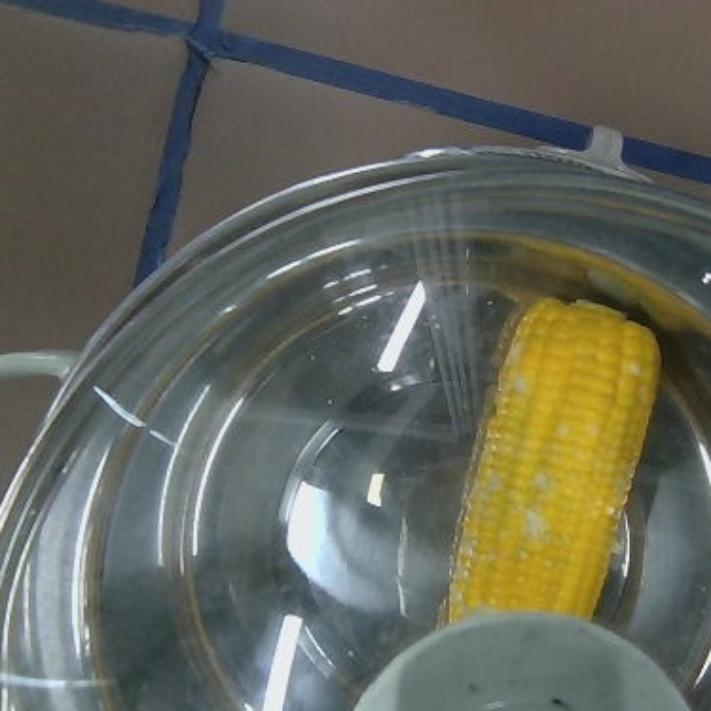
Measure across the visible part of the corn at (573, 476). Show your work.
Real span ≈ 4.8 cm
Endpoints: (477, 450), (628, 491)
Span in pixels = √((628 - 477)² + (491 - 450)²) = 156 px
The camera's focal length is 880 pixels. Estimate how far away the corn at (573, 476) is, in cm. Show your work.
Distance from the camera = focal length × real span / span in pixels = 880 × 4.8 / 156 = 27.1 cm
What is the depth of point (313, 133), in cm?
34.2
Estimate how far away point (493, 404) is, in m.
0.276
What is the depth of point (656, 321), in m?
0.243
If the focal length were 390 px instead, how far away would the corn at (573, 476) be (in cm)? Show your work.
Distance from the camera = focal length × real span / span in pixels = 390 × 4.8 / 156 = 12.0 cm
